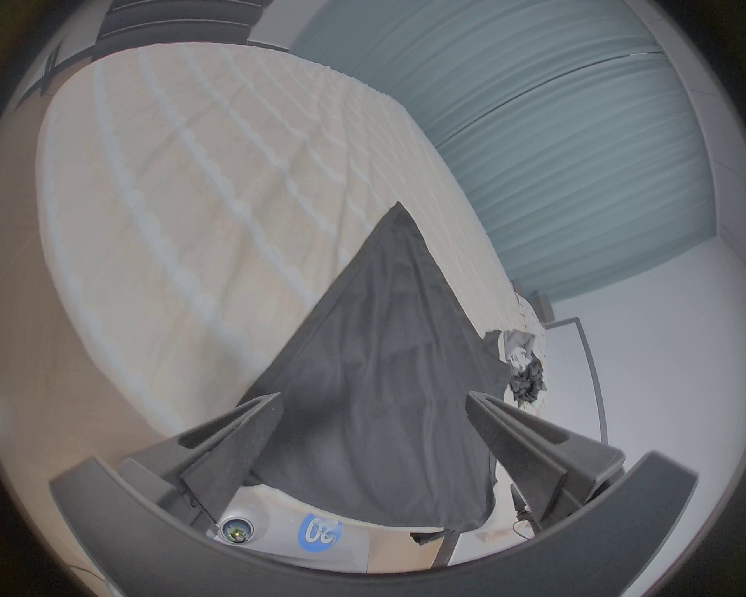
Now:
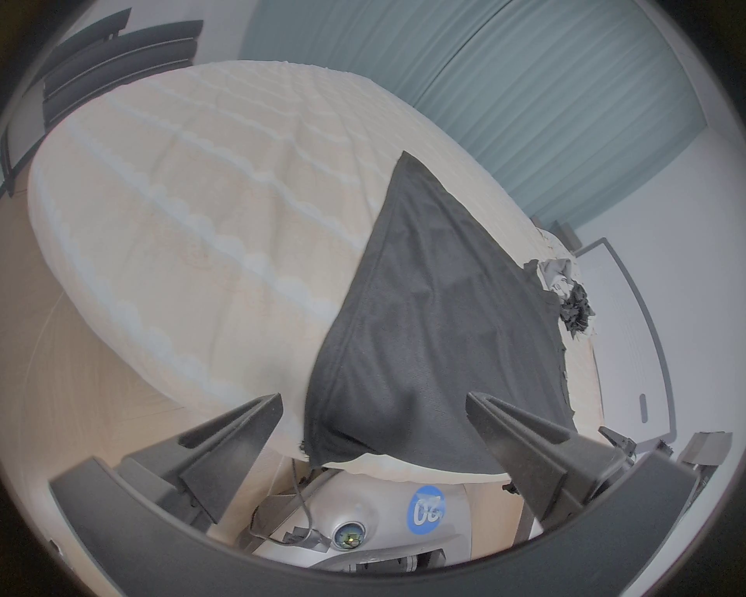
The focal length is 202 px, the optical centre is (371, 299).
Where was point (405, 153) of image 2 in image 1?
[398, 204]
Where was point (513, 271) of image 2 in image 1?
[469, 340]
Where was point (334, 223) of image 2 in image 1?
[293, 273]
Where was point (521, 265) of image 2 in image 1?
[482, 334]
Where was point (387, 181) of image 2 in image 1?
[368, 232]
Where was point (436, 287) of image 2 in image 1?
[373, 356]
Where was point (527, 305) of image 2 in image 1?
[473, 376]
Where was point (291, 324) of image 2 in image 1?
[222, 369]
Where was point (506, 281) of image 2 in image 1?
[457, 352]
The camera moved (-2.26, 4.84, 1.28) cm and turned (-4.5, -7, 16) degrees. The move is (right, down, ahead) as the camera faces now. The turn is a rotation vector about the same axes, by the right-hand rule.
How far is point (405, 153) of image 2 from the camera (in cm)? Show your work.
In image 1: (398, 204)
Lens distortion: too large to triangulate
Estimated depth ≈ 32.0 cm
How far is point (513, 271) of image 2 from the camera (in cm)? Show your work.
In image 1: (469, 340)
Lens distortion: too large to triangulate
Estimated depth ≈ 36.7 cm
